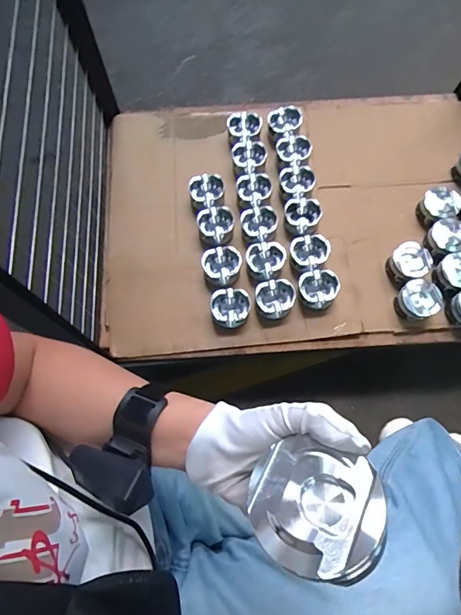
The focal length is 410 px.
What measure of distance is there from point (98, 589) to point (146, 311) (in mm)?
708

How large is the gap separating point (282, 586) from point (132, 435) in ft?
0.82

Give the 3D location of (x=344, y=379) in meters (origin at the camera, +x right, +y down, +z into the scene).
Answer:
(0.289, 0.184, 1.039)

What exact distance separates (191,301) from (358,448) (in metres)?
0.72

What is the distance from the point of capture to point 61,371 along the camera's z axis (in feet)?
1.16

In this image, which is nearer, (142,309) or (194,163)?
(142,309)

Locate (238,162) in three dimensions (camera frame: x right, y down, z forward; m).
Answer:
(0.021, -0.362, 1.021)

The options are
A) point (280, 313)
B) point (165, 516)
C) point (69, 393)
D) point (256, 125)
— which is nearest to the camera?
point (69, 393)

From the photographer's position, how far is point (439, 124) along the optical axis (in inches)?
43.66

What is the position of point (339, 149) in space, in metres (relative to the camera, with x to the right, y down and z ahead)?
(0.283, -0.412, 1.068)

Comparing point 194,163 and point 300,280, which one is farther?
point 194,163

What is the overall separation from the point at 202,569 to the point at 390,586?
0.20 meters

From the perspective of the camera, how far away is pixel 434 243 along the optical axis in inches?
37.81

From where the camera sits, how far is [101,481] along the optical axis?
0.30m

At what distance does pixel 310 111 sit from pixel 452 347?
2.348ft

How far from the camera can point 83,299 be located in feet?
2.77

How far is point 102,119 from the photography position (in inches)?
43.48

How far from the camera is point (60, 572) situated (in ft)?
0.81

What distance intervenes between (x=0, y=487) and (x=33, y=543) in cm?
4.3

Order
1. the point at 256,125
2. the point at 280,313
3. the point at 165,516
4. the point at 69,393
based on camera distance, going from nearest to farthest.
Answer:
the point at 69,393 < the point at 165,516 < the point at 280,313 < the point at 256,125

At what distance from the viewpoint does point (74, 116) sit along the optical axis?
101.7 cm

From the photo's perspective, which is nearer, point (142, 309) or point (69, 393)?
point (69, 393)

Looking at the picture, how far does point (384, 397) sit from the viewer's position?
1.07 meters
